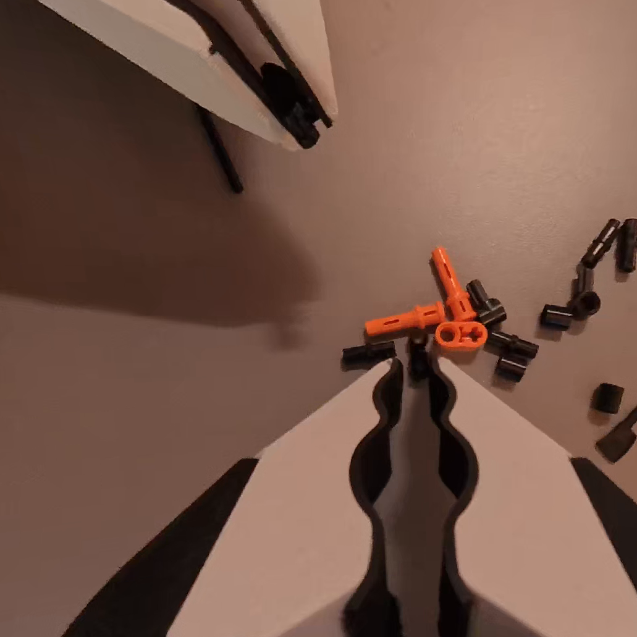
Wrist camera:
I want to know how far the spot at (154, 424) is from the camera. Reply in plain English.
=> The range from the camera to the spot at (154, 424) is 16.2 cm.
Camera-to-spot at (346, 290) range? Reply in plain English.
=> The spot at (346, 290) lies at roughly 16.2 cm from the camera.
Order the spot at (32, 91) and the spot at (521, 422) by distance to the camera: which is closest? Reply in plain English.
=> Of the spot at (32, 91) and the spot at (521, 422), the lower depth value goes to the spot at (521, 422).
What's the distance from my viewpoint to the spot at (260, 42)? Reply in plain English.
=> From where the picture was taken, the spot at (260, 42) is about 18.5 cm away.
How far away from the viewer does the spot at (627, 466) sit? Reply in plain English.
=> The depth of the spot at (627, 466) is 13.4 cm.
